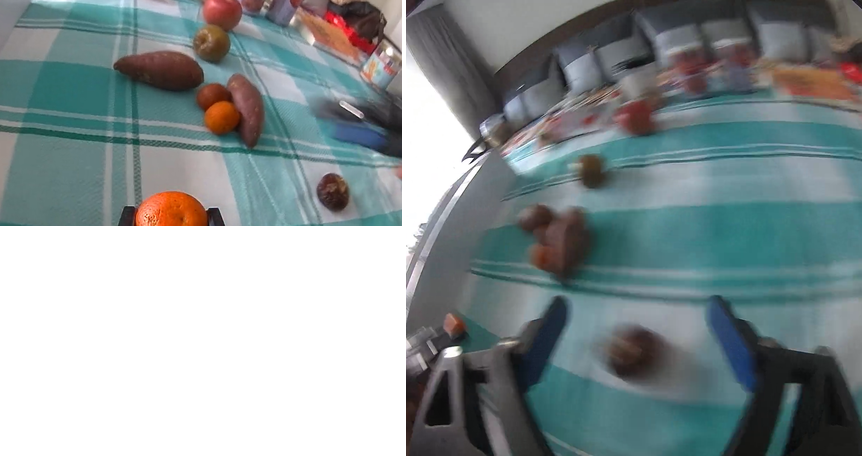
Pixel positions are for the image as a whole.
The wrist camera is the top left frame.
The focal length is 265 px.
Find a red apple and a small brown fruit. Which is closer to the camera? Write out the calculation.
Red apple: pixel (222, 11), depth ≈ 37.2 cm
Small brown fruit: pixel (212, 96), depth ≈ 24.3 cm
Comparison: 24.3 < 37.2
Answer: small brown fruit
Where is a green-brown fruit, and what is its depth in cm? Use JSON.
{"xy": [211, 43], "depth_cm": 30.0}
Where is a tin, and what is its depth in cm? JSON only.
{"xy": [382, 65], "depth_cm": 46.8}
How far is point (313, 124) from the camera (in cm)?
30.9
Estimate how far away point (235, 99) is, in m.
0.246
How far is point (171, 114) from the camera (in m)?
0.244
